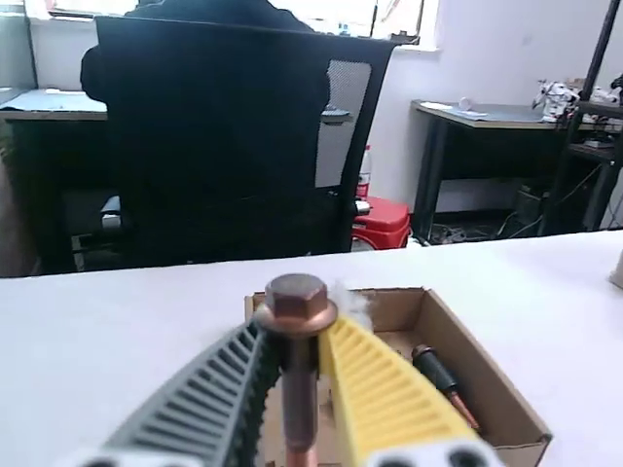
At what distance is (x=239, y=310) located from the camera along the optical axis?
397mm

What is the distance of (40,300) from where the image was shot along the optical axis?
15.59 inches

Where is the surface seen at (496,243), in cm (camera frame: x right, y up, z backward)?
(23.8, -1.2, -56.9)

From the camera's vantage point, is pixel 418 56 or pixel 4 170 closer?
pixel 4 170

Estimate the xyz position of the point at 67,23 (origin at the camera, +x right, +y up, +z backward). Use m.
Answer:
(-1.005, 0.865, -1.804)

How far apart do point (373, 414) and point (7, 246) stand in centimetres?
132.9

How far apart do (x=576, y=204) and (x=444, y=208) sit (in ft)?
2.00

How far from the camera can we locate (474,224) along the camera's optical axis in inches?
95.23

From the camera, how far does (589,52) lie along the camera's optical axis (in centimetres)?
236.2

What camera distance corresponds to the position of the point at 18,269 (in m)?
1.20

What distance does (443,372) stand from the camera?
0.31 m

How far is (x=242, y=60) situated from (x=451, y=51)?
1879mm

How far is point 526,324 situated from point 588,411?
0.10 meters

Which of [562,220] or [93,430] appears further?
[562,220]

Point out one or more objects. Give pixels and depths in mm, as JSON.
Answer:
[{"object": "copper bolt", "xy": [297, 305], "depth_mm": 110}]

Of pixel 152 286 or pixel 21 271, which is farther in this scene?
pixel 21 271

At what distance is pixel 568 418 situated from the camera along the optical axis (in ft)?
0.97

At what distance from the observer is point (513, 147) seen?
221.5cm
